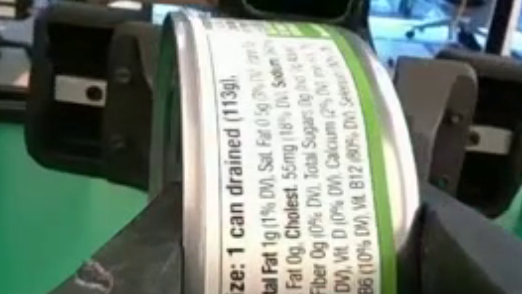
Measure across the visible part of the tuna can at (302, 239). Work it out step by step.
Actual span ≈ 3.2 cm
Opposite edges: (183, 239), (411, 239)
Span in pixels = 411 - 183 = 228 px
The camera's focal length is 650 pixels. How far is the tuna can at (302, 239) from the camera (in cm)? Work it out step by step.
Depth = focal length * actual span / span in pixels = 650 * 3.2 / 228 = 9.1 cm
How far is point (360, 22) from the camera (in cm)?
25.8
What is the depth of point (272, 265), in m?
0.085
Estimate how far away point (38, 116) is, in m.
0.235
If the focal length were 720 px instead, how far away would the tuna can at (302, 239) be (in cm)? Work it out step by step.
Depth = focal length * actual span / span in pixels = 720 * 3.2 / 228 = 10.1 cm
